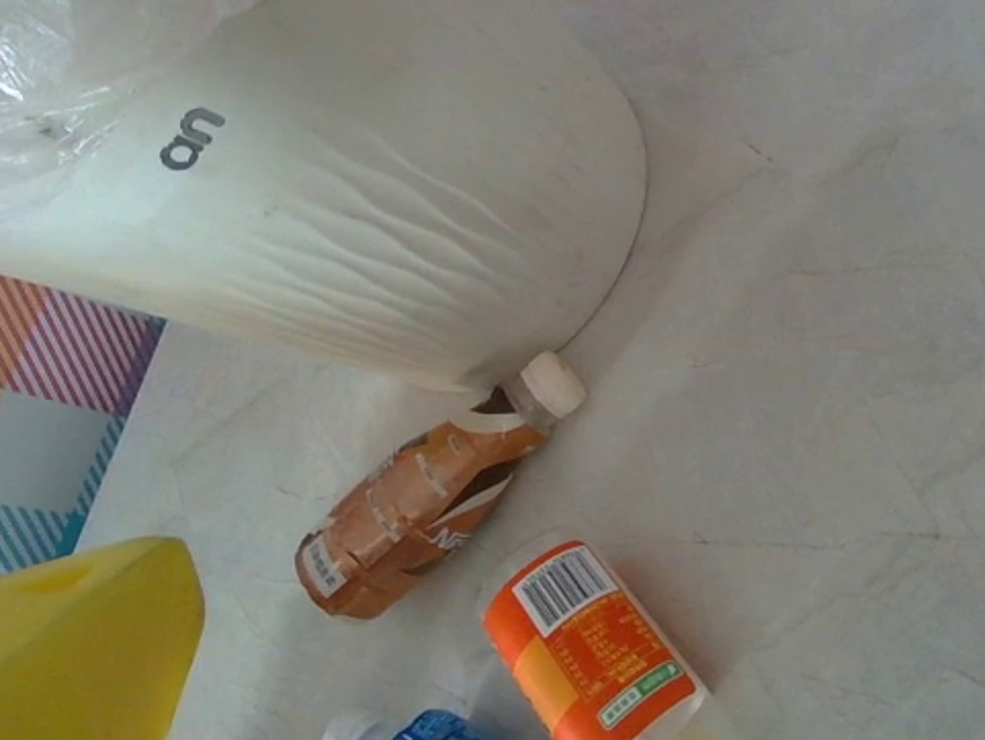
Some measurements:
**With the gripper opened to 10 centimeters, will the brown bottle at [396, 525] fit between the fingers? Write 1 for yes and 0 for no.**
1

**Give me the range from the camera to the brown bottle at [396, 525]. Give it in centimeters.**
38.0 centimeters.

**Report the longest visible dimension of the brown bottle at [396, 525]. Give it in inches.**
6.5 inches.

